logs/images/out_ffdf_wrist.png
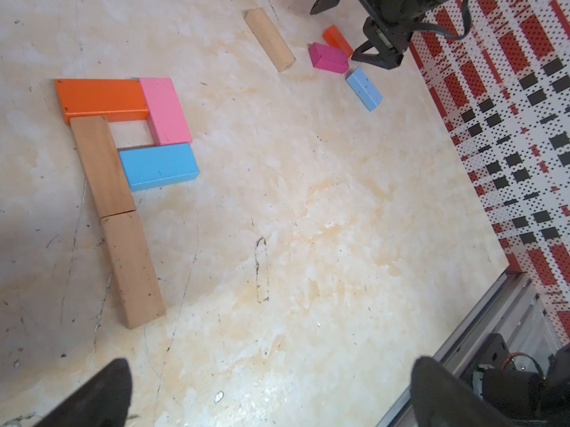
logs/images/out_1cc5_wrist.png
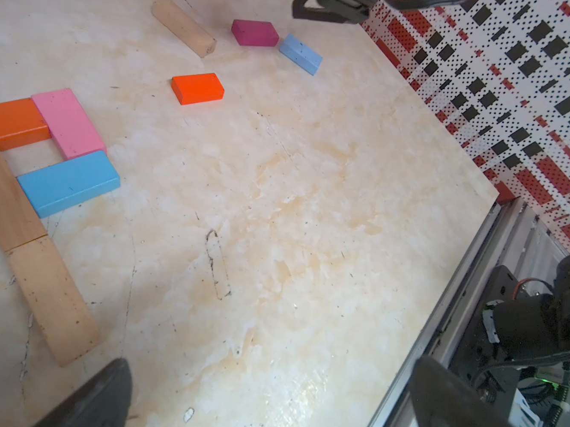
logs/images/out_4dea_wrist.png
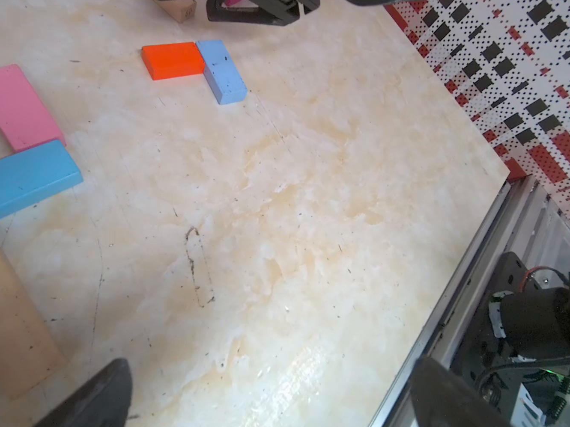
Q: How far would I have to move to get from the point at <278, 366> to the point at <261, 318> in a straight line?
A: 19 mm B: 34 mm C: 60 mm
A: B
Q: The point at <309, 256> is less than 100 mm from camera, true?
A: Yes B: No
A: B
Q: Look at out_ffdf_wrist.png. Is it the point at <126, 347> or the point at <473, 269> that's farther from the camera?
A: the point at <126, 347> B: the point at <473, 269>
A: B
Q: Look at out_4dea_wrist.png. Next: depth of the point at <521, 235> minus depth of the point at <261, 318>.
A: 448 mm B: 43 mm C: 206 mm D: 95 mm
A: C
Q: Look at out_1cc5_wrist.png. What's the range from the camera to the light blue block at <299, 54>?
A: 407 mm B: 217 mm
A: A
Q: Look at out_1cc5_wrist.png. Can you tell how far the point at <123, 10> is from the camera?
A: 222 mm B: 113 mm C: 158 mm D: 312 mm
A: D
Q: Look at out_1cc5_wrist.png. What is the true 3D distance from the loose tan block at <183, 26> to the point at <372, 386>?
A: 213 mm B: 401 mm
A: B
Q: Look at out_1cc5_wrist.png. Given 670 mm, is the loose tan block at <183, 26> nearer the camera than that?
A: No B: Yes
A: B
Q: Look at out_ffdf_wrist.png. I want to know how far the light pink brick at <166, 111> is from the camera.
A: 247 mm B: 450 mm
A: A
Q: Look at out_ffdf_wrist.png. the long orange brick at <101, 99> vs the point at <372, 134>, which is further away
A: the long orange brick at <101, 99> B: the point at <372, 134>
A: B
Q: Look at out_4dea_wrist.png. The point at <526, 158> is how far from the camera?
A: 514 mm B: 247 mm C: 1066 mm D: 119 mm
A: A
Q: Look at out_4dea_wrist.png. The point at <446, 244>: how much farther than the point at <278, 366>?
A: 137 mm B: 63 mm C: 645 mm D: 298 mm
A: A
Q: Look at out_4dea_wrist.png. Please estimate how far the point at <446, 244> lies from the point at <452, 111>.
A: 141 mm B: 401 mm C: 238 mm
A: C
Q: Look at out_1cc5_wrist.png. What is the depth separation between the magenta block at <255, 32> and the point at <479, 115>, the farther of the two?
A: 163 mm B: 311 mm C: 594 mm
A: A
